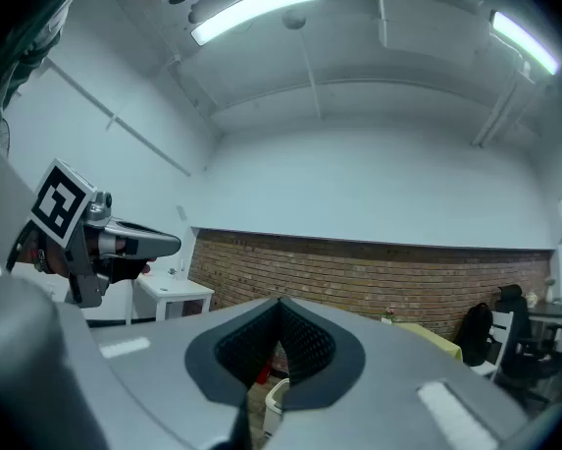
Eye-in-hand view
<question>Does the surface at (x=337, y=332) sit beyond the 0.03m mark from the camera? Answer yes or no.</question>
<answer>Yes.</answer>
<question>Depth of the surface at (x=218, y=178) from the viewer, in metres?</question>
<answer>Approximately 1.96m.</answer>
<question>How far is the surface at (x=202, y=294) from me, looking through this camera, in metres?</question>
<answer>Approximately 1.20m.</answer>
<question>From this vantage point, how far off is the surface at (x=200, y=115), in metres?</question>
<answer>Approximately 1.87m.</answer>
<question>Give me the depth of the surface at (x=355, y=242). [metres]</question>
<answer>Approximately 1.27m.</answer>
